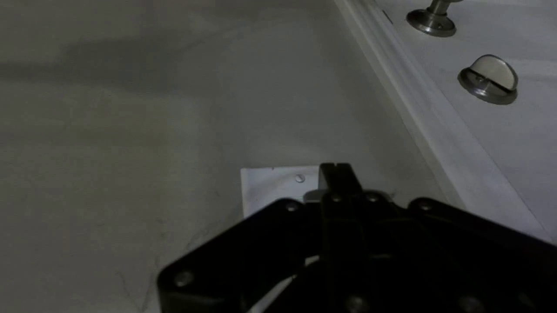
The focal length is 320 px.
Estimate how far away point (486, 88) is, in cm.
34.3
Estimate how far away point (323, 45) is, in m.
0.359
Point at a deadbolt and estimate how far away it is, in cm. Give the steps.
Location: (490, 80)
Endpoints: (472, 65), (515, 99)
Size in the image = √((515 − 472)² + (99 − 65)²) = 55 px
True size ≈ 5.8 cm
Depth = focal length × true size ÷ size in the image = 320 × 5.8 ÷ 55 = 33.7 cm
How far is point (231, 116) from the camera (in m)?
0.265
